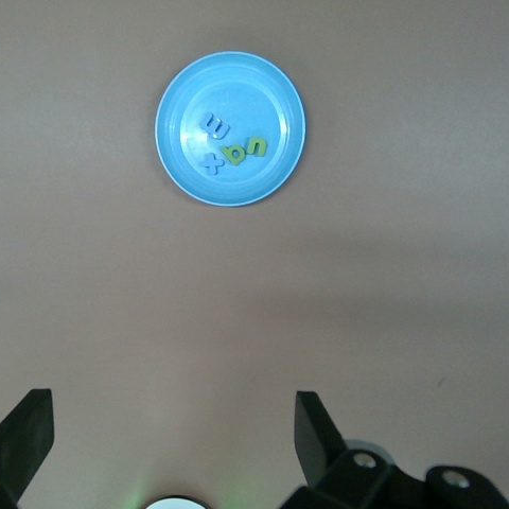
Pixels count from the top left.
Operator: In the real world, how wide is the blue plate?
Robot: 19.9 cm.
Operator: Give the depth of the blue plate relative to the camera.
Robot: 56.2 cm.
